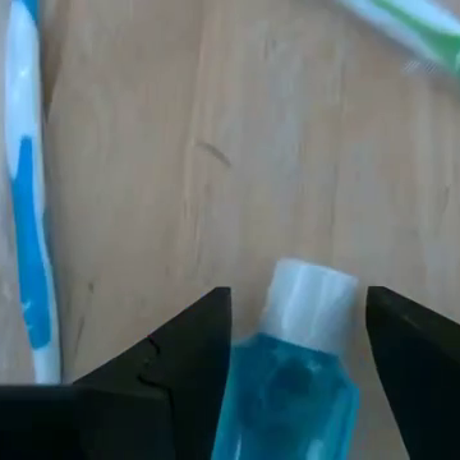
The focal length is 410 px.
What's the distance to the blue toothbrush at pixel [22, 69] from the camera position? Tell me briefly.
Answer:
Around 5.2 inches.
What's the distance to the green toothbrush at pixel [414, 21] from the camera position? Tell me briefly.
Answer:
Around 4.8 inches.
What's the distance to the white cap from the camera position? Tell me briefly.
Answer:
Around 4.5 inches.
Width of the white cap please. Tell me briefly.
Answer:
Maybe 0.9 inches.
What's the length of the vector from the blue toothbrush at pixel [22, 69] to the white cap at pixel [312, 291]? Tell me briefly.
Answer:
Roughly 4.5 inches.
